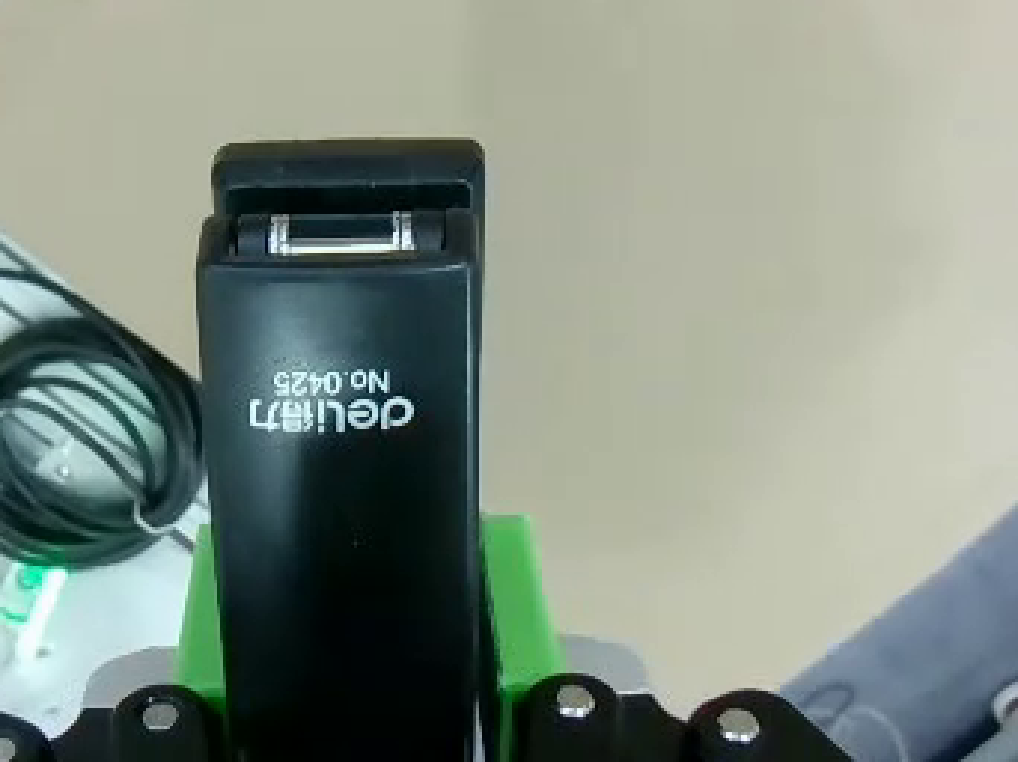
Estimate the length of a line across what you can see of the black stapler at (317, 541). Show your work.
True size ≈ 2.6 cm
Edges: (216, 545), (484, 537)
Size in the image = √((484 - 216)² + (545 - 537)²) = 268 px
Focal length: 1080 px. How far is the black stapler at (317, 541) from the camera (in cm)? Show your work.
Depth = focal length · true size / size in the image = 1080 · 2.6 / 268 = 10.5 cm
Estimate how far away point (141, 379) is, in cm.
57.7
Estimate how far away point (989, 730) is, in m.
1.805
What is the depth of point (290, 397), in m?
0.098
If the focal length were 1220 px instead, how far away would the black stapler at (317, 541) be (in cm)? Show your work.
Depth = focal length · true size / size in the image = 1220 · 2.6 / 268 = 11.8 cm
